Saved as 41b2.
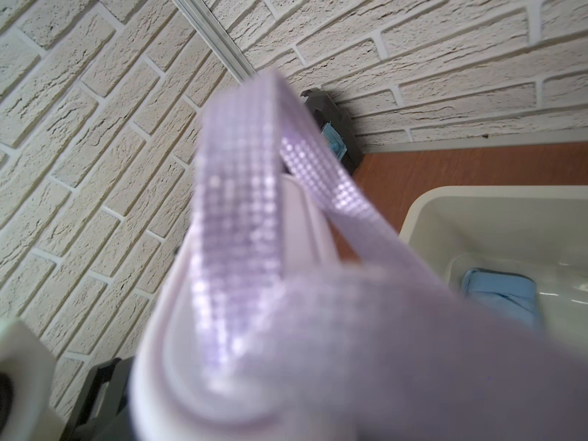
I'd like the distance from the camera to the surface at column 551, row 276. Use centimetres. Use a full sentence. Measured from the camera, the surface at column 551, row 276 is 27.0 centimeters away.
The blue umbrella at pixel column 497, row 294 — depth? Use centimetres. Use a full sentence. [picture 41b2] The camera sees the blue umbrella at pixel column 497, row 294 at a depth of 28.7 centimeters.
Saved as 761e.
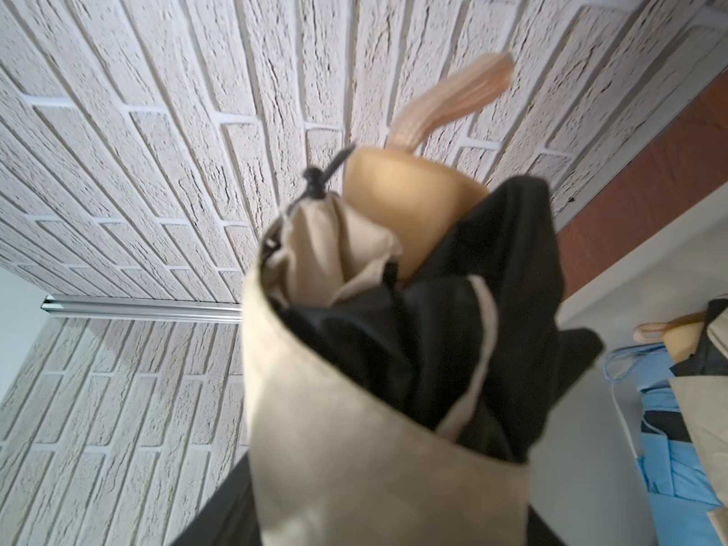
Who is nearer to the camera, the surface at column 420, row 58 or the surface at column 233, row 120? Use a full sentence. Looking at the surface at column 420, row 58 and the surface at column 233, row 120, the camera sits closer to the surface at column 420, row 58.
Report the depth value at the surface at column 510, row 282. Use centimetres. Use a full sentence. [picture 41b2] The surface at column 510, row 282 appears at a camera distance of 28.7 centimeters.
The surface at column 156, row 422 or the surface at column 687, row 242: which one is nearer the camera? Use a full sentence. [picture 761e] Looking at the surface at column 156, row 422 and the surface at column 687, row 242, the camera sits closer to the surface at column 687, row 242.
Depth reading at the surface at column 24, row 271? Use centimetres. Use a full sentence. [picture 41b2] The z-distance from the camera to the surface at column 24, row 271 is 39.0 centimeters.
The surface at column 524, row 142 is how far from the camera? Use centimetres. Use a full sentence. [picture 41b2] The camera depth at the surface at column 524, row 142 is 38.8 centimeters.
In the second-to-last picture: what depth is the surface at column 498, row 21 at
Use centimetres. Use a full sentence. The depth of the surface at column 498, row 21 is 31.8 centimeters.
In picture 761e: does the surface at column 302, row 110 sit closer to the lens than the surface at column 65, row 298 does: yep
